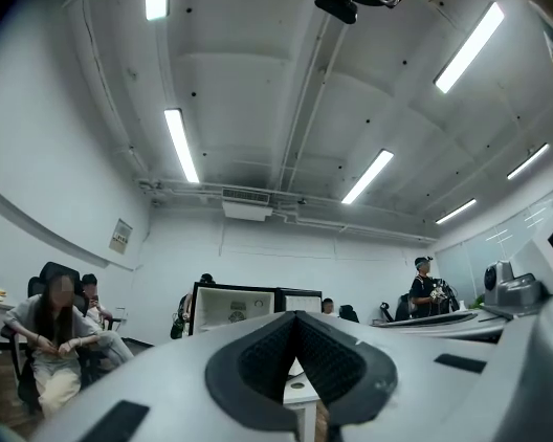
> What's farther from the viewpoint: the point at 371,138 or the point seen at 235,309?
the point at 371,138
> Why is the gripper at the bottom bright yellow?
It's not yellow, it's black or dark grey.
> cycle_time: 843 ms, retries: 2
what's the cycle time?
843 ms
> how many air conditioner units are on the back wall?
One
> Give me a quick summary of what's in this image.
A wide-angle view of a white-walled office or lab with people around the room, pale desks, strip lights overhead and a dark gripper in the foreground.
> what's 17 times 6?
17 times 6 is 102.
